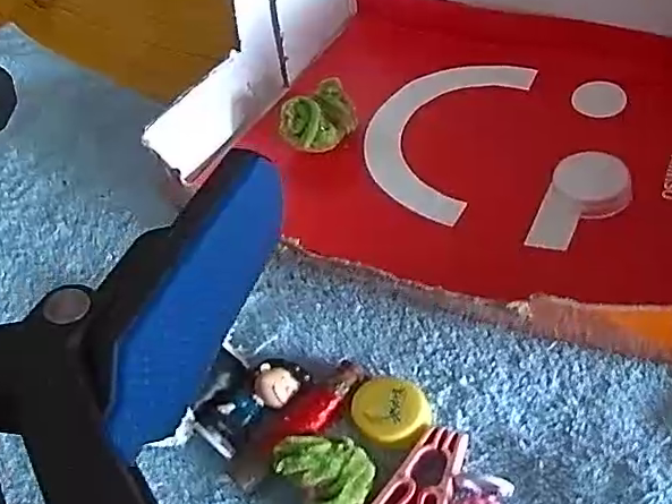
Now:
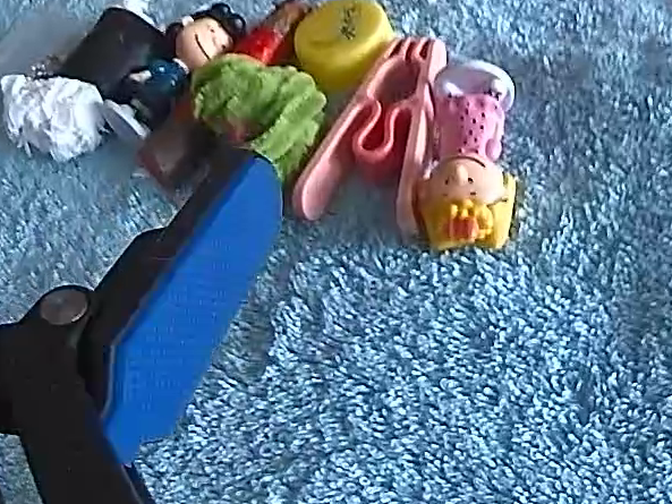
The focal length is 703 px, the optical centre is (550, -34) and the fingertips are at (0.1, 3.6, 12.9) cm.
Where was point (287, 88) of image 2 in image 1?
[347, 469]
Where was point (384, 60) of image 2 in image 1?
[421, 445]
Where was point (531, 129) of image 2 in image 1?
out of view
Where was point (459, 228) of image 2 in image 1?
out of view
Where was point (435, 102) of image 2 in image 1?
[455, 493]
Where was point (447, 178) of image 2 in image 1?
out of view
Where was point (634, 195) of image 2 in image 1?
out of view
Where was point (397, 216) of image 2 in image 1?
out of view
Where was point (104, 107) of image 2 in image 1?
[197, 428]
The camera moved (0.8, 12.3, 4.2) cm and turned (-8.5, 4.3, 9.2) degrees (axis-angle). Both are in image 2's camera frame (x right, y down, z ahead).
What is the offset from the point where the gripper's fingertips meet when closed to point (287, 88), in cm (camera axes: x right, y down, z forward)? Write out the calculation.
In image 1: (347, 469)
Lens distortion: too large to triangulate
Depth ~ 16.6 cm
Right of the camera ~ -6.6 cm
Down from the camera ~ 3.1 cm
From the fingertips = (right, down, depth) - fingertips = (-6.6, 3.1, 16.6) - (0.1, 3.6, 12.9) = (-6.7, -0.5, 3.7) cm
Would closing now pinch that exact spot? no
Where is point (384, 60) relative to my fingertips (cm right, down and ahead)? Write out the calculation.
In image 1: (421, 445)
Lens distortion: too large to triangulate
Depth ~ 18.7 cm
Right of the camera = (x - centre x) * depth / focal length = (384 - 550) * 18.7 / 703 = -4.4 cm
Down from the camera = (y - centre y) * depth / focal length = (60 - (-34)) * 18.7 / 703 = 2.5 cm
From the fingertips = (right, down, depth) - fingertips = (-4.4, 2.5, 18.7) - (0.1, 3.6, 12.9) = (-4.5, -1.1, 5.8) cm
Would closing now pinch that exact spot? no
